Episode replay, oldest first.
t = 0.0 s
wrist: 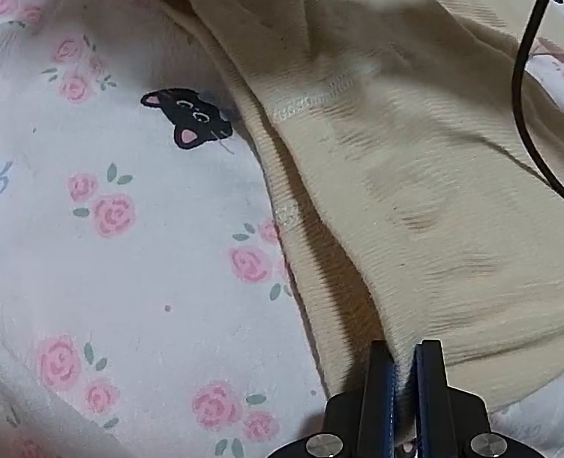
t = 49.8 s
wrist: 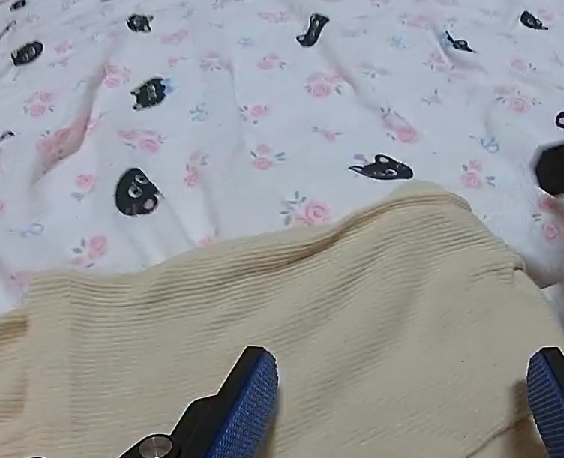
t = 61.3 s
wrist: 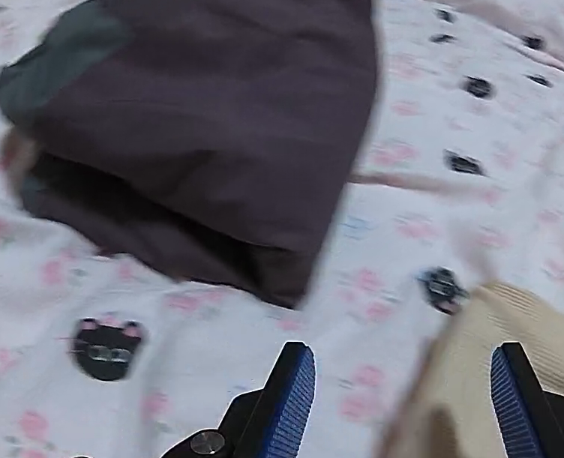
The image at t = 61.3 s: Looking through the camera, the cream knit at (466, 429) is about 143 mm away.
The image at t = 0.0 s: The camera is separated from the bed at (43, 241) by 115 mm.
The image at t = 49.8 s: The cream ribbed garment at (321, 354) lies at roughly 143 mm from the camera.
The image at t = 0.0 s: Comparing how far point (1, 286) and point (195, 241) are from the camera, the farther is point (195, 241).
